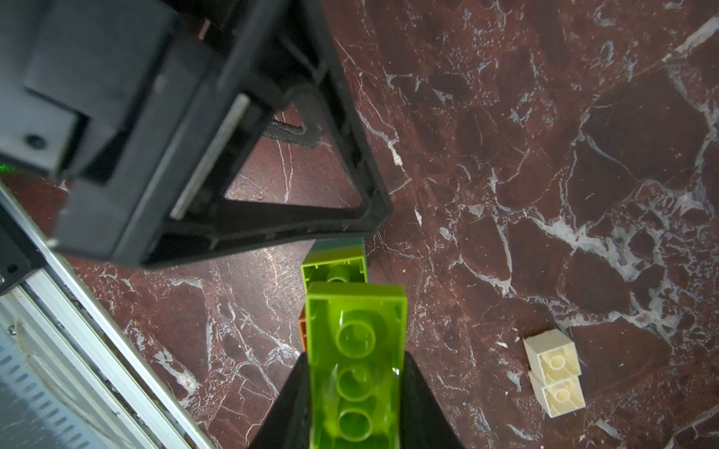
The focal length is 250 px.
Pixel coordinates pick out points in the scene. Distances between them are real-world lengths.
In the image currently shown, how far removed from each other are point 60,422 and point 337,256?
1.199 feet

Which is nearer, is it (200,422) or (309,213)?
(309,213)

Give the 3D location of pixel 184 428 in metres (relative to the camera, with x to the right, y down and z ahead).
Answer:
(-0.177, 0.203, 0.264)

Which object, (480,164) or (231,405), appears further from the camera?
(231,405)

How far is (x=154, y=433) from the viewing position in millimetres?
264

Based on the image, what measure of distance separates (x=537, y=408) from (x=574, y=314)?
3.89 inches

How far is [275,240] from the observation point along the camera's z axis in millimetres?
77

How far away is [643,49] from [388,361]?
291 millimetres

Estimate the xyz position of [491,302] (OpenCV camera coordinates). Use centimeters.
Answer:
(12.8, 7.1, 23.3)

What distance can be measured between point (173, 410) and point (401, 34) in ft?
1.290

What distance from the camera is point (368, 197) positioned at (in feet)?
0.295

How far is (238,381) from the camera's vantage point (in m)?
0.253

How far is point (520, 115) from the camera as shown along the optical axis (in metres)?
0.204

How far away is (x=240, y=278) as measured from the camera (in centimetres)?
23.3

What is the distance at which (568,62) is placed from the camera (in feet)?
0.644

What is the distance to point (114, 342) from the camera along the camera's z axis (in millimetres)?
247

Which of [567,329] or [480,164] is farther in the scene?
[567,329]

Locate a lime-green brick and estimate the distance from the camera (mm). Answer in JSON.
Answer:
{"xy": [356, 334], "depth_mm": 83}
